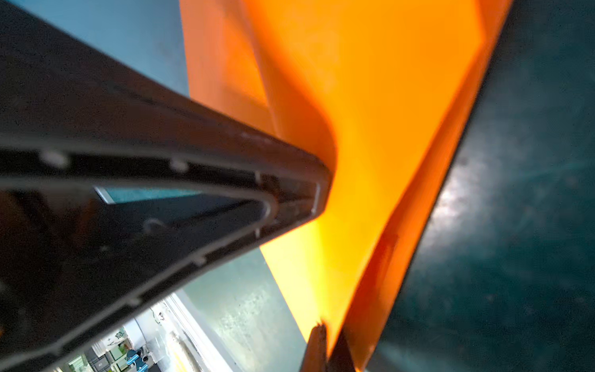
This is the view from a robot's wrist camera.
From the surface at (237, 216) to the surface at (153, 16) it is ten centimetres.
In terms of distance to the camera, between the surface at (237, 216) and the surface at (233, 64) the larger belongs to the surface at (233, 64).
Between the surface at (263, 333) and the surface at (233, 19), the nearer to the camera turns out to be the surface at (233, 19).
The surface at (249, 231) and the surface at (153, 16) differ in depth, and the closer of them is the surface at (249, 231).
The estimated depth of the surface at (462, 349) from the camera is six centimetres.
